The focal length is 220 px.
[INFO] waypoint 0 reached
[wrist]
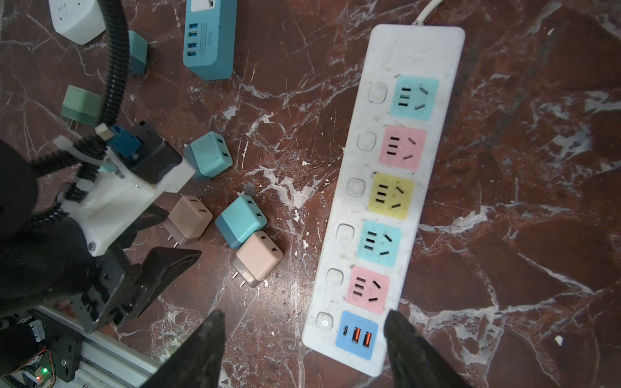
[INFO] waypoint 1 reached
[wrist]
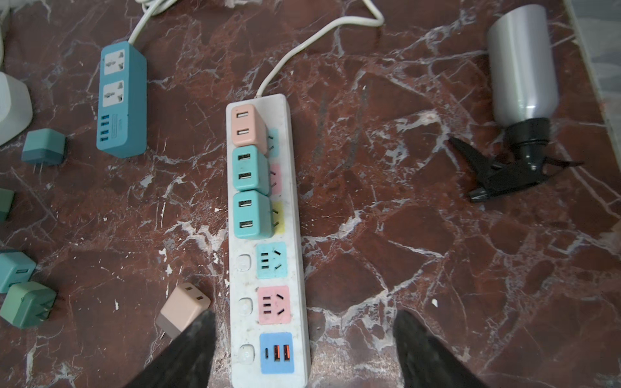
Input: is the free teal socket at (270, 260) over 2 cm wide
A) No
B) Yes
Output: B
